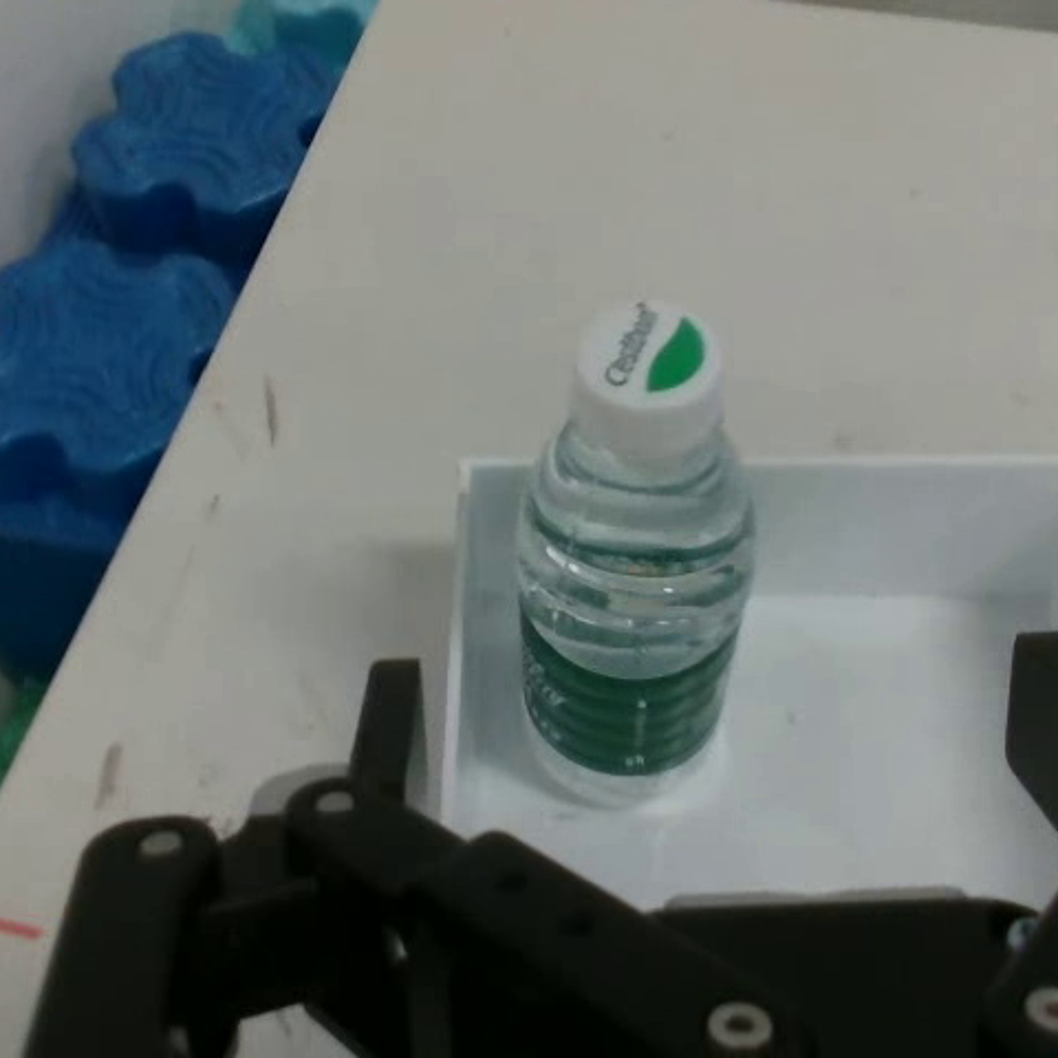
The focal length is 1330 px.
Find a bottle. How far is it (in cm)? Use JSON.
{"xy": [638, 563], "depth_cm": 30.2}
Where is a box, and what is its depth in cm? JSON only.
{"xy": [840, 728], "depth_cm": 42.6}
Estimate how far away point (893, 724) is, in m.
0.426
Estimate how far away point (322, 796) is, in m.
0.139
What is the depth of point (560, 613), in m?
0.322
